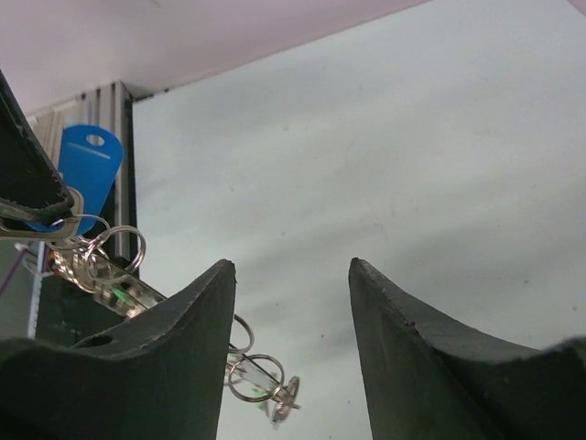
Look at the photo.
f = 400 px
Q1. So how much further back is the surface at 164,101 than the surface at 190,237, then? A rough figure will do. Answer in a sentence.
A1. The surface at 164,101 sits deeper in the scene than the surface at 190,237, by 15 centimetres.

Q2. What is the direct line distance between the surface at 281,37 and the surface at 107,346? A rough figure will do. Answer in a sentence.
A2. The vector from the surface at 281,37 to the surface at 107,346 has a length of 74 centimetres.

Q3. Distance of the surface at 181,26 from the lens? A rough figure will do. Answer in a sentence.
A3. The distance from the camera to the surface at 181,26 is 66 centimetres.

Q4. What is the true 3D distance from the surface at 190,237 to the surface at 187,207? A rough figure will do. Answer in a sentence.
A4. The direct distance between the surface at 190,237 and the surface at 187,207 works out to 5 centimetres.

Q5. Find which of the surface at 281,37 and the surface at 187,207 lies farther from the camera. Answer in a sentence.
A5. When the surface at 281,37 and the surface at 187,207 are compared by camera distance, the farther is the surface at 281,37.

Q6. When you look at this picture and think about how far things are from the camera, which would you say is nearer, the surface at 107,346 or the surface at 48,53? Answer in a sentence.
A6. Between the surface at 107,346 and the surface at 48,53, the one that comes first in depth is the surface at 107,346.

